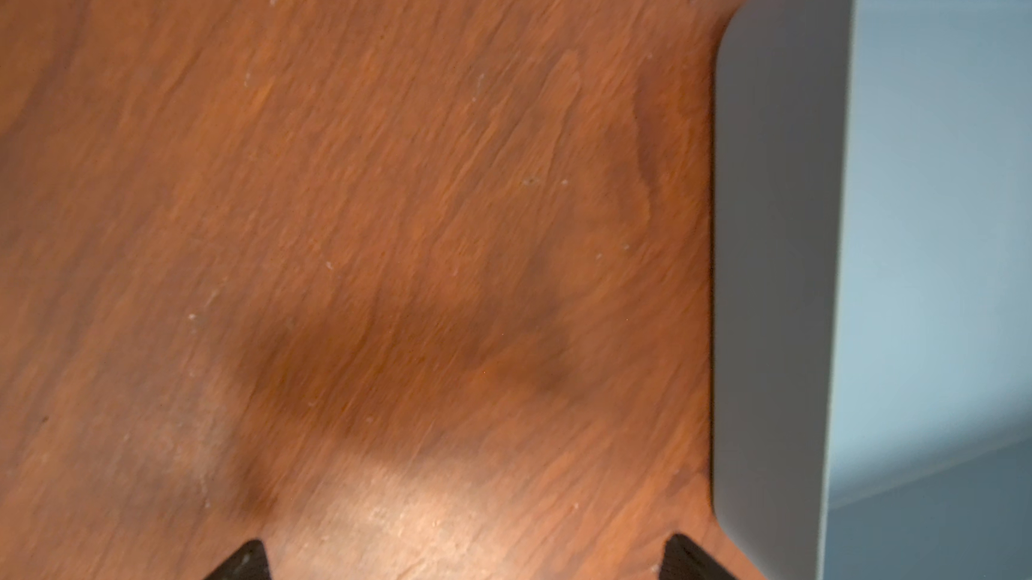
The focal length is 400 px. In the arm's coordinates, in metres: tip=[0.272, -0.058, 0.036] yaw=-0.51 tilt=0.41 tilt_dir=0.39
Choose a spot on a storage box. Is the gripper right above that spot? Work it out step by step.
Storage box: pixel (932, 262)
Going straight down, the gripper lands at: (449, 483)
Offset right in the image ≈ 0.185 m
Offset up in the image ≈ 0.060 m
Image right, in the arm's axes = (cos(yaw), sin(yaw)) = (cos(-0.51), sin(-0.51)) = (0.873, -0.488)
Image up, in the arm's axes = (-sin(yaw), cos(yaw)) = (0.488, 0.873)
Move = offset right · image right + offset up · image up = 0.185 · (0.873, -0.488) + 0.060 · (0.488, 0.873) = (0.191, -0.038) m
Target = tip + move = (0.272, -0.058) + (0.191, -0.038) = (0.463, -0.096) m
Distance to move = √(0.191² + (-0.038)²) = 0.195 m
Lined up (within 0.02 m)? 0.195 ≥ 0.02, so no
